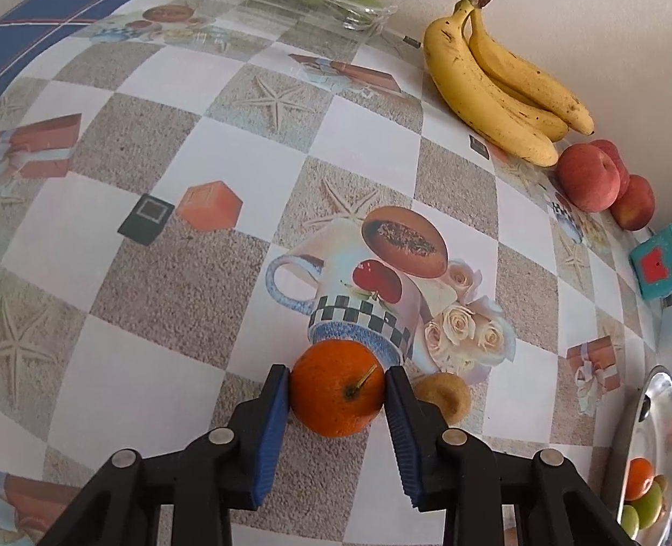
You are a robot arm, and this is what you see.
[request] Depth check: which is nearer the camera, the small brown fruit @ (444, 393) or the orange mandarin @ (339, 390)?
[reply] That's the orange mandarin.
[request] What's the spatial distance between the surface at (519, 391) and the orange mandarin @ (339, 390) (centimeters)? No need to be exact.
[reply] Straight line: 13cm.
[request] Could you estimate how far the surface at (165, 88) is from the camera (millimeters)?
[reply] Around 163mm.
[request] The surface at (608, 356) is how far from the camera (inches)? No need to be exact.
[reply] Estimated at 8in.
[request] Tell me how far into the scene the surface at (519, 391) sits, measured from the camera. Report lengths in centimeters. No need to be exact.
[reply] Roughly 17cm.
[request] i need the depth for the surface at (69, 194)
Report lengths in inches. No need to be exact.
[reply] It's roughly 5in from the lens.
